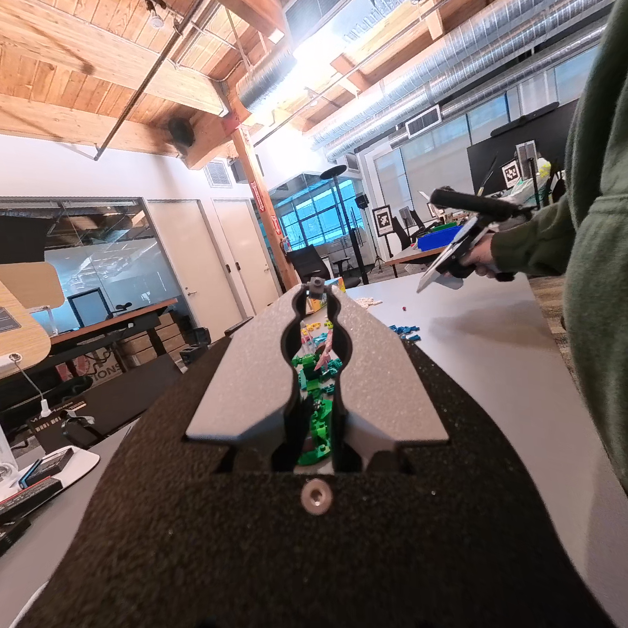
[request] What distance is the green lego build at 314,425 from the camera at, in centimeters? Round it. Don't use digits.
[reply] twenty-five centimetres
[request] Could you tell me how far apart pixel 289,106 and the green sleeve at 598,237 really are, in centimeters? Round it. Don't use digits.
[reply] five hundred seventy-eight centimetres
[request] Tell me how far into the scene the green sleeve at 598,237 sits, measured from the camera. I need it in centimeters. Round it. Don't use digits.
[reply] fourteen centimetres
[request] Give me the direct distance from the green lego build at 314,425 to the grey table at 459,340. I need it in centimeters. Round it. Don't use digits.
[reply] twenty-four centimetres
